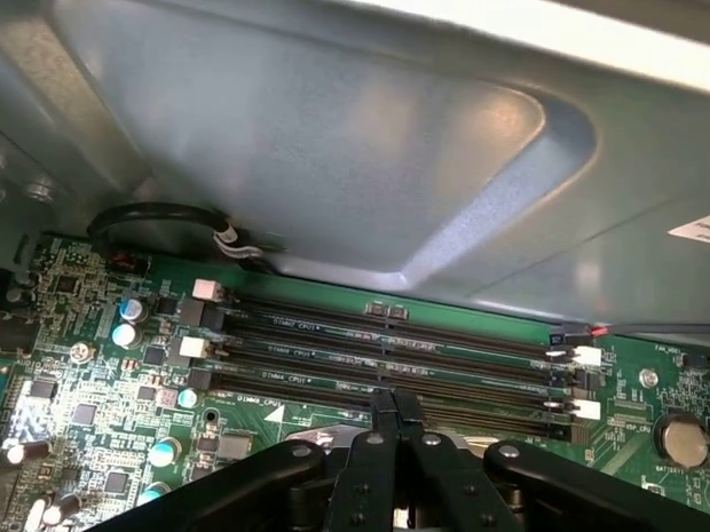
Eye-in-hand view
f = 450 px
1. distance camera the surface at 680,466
Estimated at 18.3cm.
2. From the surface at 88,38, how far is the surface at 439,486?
I'd say 9.5cm.
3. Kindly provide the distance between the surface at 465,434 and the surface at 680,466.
Roughly 9.5cm.
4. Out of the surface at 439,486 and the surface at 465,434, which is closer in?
The surface at 439,486 is nearer the lens.
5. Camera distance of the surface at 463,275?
14.8cm or so.
